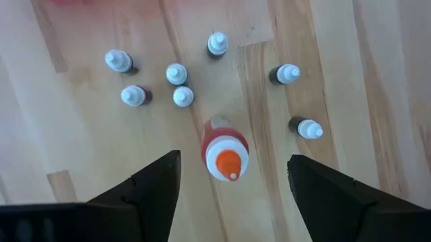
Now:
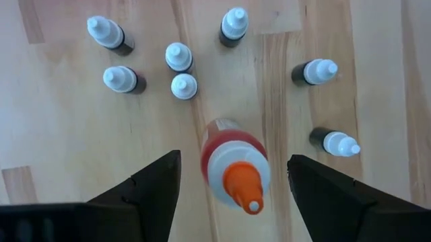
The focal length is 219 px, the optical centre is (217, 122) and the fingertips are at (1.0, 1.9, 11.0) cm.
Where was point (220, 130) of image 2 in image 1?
[213, 129]
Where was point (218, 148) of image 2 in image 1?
[212, 143]
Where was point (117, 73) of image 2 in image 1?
[132, 93]
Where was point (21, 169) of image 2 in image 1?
[62, 172]
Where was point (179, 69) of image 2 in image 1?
[178, 83]
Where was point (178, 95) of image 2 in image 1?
[179, 104]
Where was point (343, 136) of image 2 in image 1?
[311, 122]
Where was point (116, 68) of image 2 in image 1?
[130, 89]
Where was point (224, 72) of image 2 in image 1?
[214, 79]
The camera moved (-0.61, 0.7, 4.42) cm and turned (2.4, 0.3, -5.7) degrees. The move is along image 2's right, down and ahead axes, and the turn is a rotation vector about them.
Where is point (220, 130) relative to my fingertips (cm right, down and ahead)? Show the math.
Match in image 1: (213, 129)
Lens distortion: small
Without the rotation = (213, 129) rotated by (-2.4, -0.3, 5.7) degrees = (211, 138)
Parallax in x = 211 - 220 = -9 px, too small to triangulate
Depth by eye: about 12.4 cm
Right of the camera = (x - centre x) * depth / focal length = (220 - 217) * 12.4 / 219 = 0.2 cm
Down from the camera = (y - centre y) * depth / focal length = (130 - 122) * 12.4 / 219 = 0.5 cm
From the fingertips = (right, down, depth) - fingertips = (0.2, 0.5, 12.4) - (1.0, 1.9, 11.0) = (-0.8, -1.4, 1.4) cm
Is that point where the fingertips would close? no
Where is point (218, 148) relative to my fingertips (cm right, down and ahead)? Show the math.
Match in image 1: (212, 143)
Lens distortion: small
Without the rotation = (212, 143) rotated by (-2.4, -0.3, 5.7) degrees = (208, 152)
Parallax in x = 208 - 218 = -10 px
Pixels from centre = 208 - 217 = -9 px
Depth = (focal length * move right - pixels from centre * move ahead) / parallax = (219 * (-0.61) - (-9) * 4.42) / (-10) = (-133.59 - (-39.78)) / (-10) = -93.81 / (-10) = 9.4 cm
Right of the camera = (x - centre x) * depth / focal length = (218 - 217) * 9.4 / 219 = 0.0 cm
Down from the camera = (y - centre y) * depth / focal length = (148 - 122) * 9.4 / 219 = 1.1 cm
From the fingertips = (right, down, depth) - fingertips = (0.0, 1.1, 9.4) - (1.0, 1.9, 11.0) = (-1.0, -0.8, -1.6) cm
Is that point where the fingertips would close? maybe
